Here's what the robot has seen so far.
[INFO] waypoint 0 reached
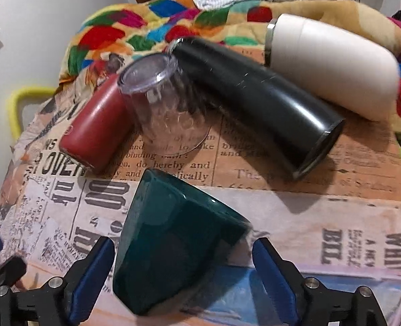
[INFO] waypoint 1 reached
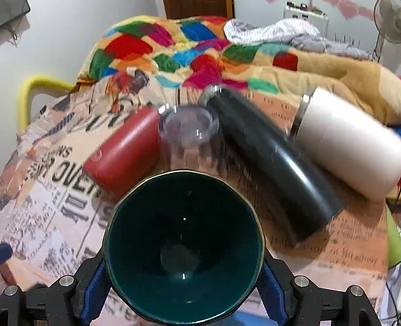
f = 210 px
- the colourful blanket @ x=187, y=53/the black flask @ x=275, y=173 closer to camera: black flask
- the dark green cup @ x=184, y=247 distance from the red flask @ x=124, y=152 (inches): 4.7
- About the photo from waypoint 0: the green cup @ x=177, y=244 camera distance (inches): 3.7
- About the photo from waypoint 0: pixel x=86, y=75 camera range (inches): 19.6
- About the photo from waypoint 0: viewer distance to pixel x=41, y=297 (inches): 1.9
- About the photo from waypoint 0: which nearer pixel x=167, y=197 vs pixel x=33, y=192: pixel x=167, y=197
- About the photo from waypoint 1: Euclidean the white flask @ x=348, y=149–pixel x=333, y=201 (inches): 2.8
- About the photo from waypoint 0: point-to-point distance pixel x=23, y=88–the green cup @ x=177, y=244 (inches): 57.8
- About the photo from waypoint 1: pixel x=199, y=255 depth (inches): 5.1
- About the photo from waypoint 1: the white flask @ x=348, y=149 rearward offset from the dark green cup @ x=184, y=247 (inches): 1.5
